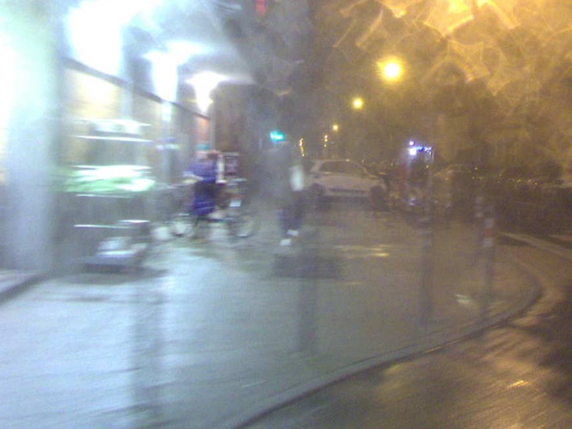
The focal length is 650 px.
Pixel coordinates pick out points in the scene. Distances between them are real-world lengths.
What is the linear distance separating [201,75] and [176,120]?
335 cm

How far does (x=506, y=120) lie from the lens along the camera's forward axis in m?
55.6

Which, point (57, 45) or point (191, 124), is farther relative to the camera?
point (191, 124)

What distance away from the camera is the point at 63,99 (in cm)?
711

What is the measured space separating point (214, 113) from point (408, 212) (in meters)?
6.69

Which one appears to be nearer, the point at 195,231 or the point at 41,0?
the point at 41,0

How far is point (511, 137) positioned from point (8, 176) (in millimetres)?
52308

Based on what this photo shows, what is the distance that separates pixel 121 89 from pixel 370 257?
14.5 ft

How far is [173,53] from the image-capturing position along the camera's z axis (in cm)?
1269

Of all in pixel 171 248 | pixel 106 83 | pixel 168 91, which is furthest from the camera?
pixel 168 91

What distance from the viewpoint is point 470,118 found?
210 ft

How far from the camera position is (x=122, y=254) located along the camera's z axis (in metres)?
7.53

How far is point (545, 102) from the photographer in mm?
44093

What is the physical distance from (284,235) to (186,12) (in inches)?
149

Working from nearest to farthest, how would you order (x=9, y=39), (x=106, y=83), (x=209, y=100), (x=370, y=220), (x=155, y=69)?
1. (x=9, y=39)
2. (x=106, y=83)
3. (x=155, y=69)
4. (x=370, y=220)
5. (x=209, y=100)

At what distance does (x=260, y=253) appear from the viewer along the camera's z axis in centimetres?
1015

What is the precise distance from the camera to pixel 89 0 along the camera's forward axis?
24.8 ft

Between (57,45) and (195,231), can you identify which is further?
(195,231)

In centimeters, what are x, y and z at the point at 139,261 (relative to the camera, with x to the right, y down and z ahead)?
(-182, 55, 801)

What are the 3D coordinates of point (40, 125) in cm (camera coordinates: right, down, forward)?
(-265, -92, 682)

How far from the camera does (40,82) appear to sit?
678cm

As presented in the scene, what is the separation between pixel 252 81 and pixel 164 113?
6744mm

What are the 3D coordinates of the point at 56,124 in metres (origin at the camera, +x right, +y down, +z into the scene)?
(-2.53, -0.96, 6.98)
